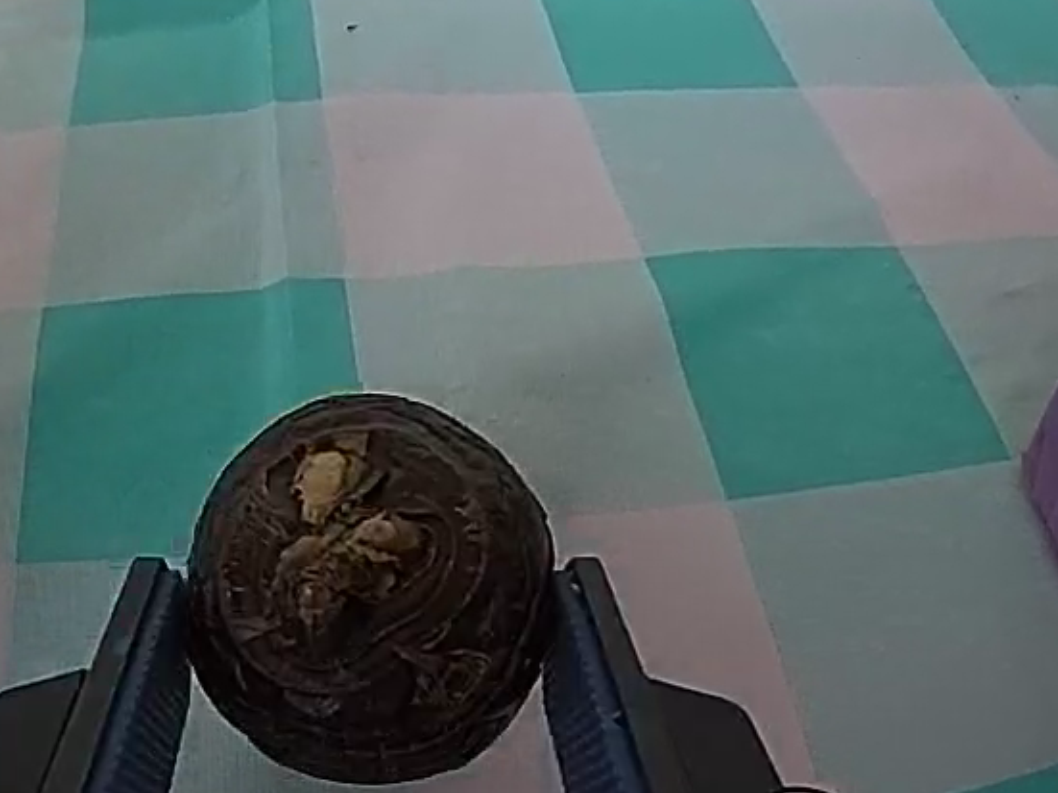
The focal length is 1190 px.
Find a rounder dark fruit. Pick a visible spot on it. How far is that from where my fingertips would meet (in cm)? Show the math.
Where the fingertips would meet: pixel (373, 632), depth ≈ 12.9 cm
Rounder dark fruit: pixel (371, 588), depth ≈ 10.7 cm
Forward = object depth - fingertip depth = 10.7 - 12.9 = -2.2 cm
Right of the fingertips ≈ 0.0 cm
Down from the fingertips ≈ -1.1 cm
Distance = √(forward² + right² + down²) = √((-2.2)² + 0.0² + (-1.1)²) = 2.5 cm
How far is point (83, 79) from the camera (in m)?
0.269
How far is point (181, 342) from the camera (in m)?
0.208
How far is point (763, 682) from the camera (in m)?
0.159
